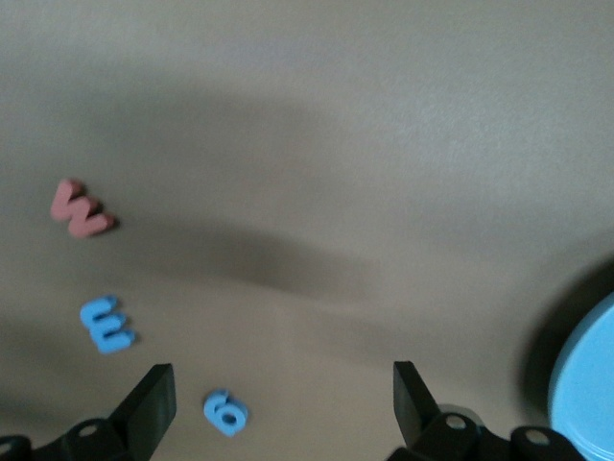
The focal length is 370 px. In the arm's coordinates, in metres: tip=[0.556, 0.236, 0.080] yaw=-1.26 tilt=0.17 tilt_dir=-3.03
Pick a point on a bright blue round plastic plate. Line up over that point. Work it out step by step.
Bright blue round plastic plate: pixel (580, 396)
Going straight down, the gripper lands at: (295, 287)
Gap right in the image ≈ 0.199 m
Gap up in the image ≈ -0.081 m
Image right, in the arm's axes = (cos(yaw), sin(yaw)) = (cos(-1.26), sin(-1.26)) = (0.306, -0.952)
Image up, in the arm's axes = (-sin(yaw), cos(yaw)) = (0.952, 0.306)
Move = gap right * image right + gap up * image up = 0.199 * (0.306, -0.952) + (-0.081) * (0.952, 0.306) = (-0.016, -0.214) m
Goal = tip + move = (0.556, 0.236) + (-0.016, -0.214) = (0.540, 0.022) m
Length of the move = sqrt((-0.016)^2 + (-0.214)^2) = 0.215 m
Lined up before the move (within 0.02 m)? 0.215 >= 0.02, so no
